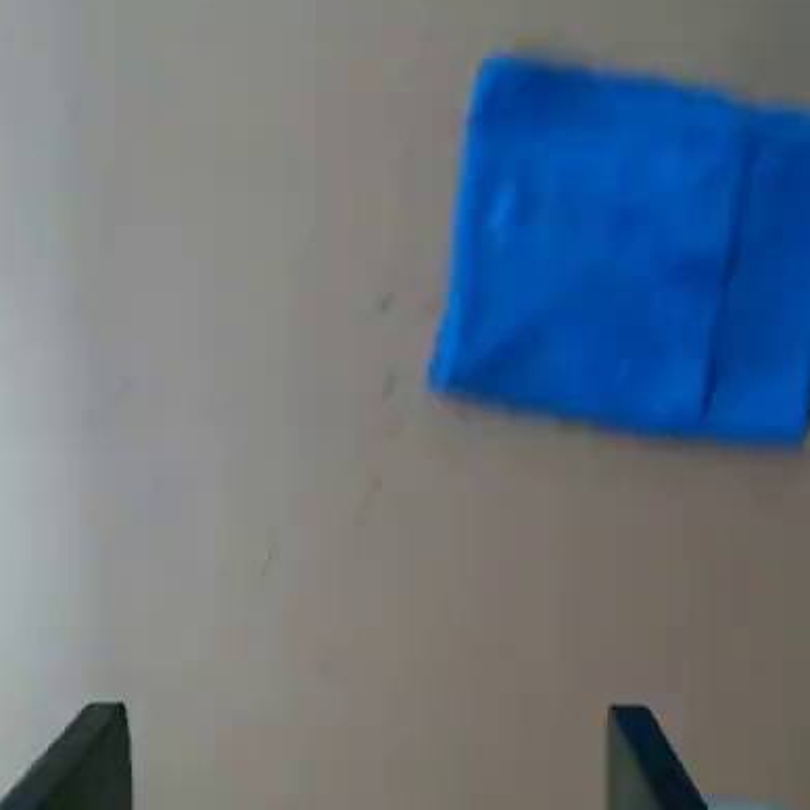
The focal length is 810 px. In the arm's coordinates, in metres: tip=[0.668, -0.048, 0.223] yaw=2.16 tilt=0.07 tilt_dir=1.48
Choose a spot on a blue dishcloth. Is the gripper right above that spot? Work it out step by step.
Blue dishcloth: at (650, 236)
Spot straight below the gripper: (375, 476)
Error right in the image ≈ 0.119 m
Error up in the image ≈ 0.104 m
Image right, in the arm's axes = (cos(yaw), sin(yaw)) = (cos(2.16), sin(2.16)) = (-0.556, 0.831)
Image up, in the arm's axes = (-sin(yaw), cos(yaw)) = (-0.831, -0.556)
Move = error right * image right + error up * image up = 0.119 * (-0.556, 0.831) + 0.104 * (-0.831, -0.556) = (-0.153, 0.041) m
Target = tip + move = (0.668, -0.048) + (-0.153, 0.041) = (0.515, -0.007) m
Distance to move = sqrt((-0.153)^2 + 0.041^2) = 0.158 m
Lined up (within 0.02 m)? 0.158 >= 0.02, so no
